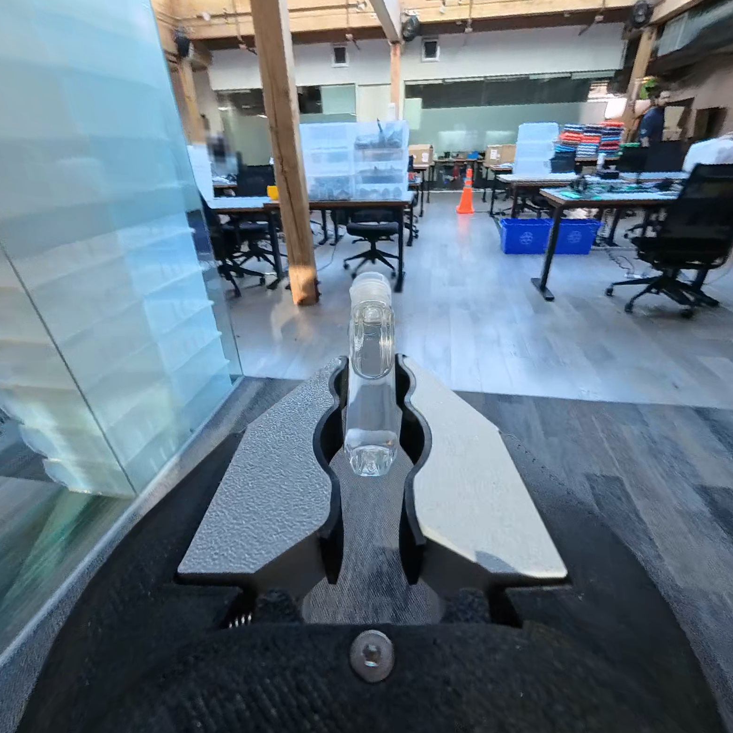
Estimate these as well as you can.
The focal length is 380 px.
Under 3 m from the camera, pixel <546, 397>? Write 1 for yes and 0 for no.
1

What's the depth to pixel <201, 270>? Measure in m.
about 1.861 m

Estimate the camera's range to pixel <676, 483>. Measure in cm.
about 145.9 cm

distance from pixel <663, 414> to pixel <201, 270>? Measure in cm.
about 237.3 cm

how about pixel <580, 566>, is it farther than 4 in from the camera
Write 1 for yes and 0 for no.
0

